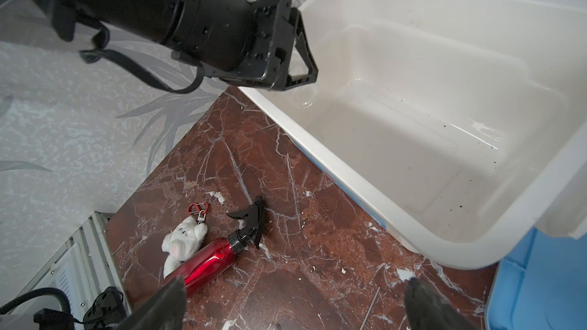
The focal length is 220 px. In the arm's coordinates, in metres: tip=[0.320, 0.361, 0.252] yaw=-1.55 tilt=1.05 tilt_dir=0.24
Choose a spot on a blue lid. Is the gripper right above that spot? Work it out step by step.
Blue lid: pixel (549, 302)
Where the gripper would land: (354, 297)
Error right in the image ≈ 0.196 m
Error up in the image ≈ -0.007 m
Image right, in the arm's axes = (cos(yaw), sin(yaw)) = (cos(-1.55), sin(-1.55)) = (0.021, -1.000)
Image up, in the arm's axes = (-sin(yaw), cos(yaw)) = (1.000, 0.021)
Move = error right × image right + error up × image up = 0.196 × (0.021, -1.000) + (-0.007) × (1.000, 0.021) = (-0.003, -0.196) m
Target = tip + move = (0.320, 0.361) + (-0.003, -0.196) = (0.317, 0.165) m
Distance to move = √((-0.003)² + (-0.196)²) = 0.196 m
Lined up (within 0.02 m)? 0.196 ≥ 0.02, so no
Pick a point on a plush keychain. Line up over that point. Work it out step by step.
Plush keychain: pixel (182, 242)
Where the gripper would land: (354, 297)
Error right in the image ≈ -0.264 m
Error up in the image ≈ 0.079 m
Image right, in the arm's axes = (cos(yaw), sin(yaw)) = (cos(-1.55), sin(-1.55)) = (0.021, -1.000)
Image up, in the arm's axes = (-sin(yaw), cos(yaw)) = (1.000, 0.021)
Move = error right × image right + error up × image up = -0.264 × (0.021, -1.000) + 0.079 × (1.000, 0.021) = (0.073, 0.266) m
Target = tip + move = (0.320, 0.361) + (0.073, 0.266) = (0.393, 0.627) m
Distance to move = √(0.073² + 0.266²) = 0.276 m
Lined up already (within 0.02 m)? 0.276 ≥ 0.02, so no
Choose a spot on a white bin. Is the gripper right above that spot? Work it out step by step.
White bin: pixel (452, 116)
Where the gripper would land: (354, 297)
Error right in the image ≈ 0.180 m
Error up in the image ≈ 0.215 m
Image right, in the arm's axes = (cos(yaw), sin(yaw)) = (cos(-1.55), sin(-1.55)) = (0.021, -1.000)
Image up, in the arm's axes = (-sin(yaw), cos(yaw)) = (1.000, 0.021)
Move = error right × image right + error up × image up = 0.180 × (0.021, -1.000) + 0.215 × (1.000, 0.021) = (0.219, -0.175) m
Target = tip + move = (0.320, 0.361) + (0.219, -0.175) = (0.539, 0.186) m
Distance to move = √(0.219² + (-0.175)²) = 0.280 m
Lined up (within 0.02 m)? 0.280 ≥ 0.02, so no
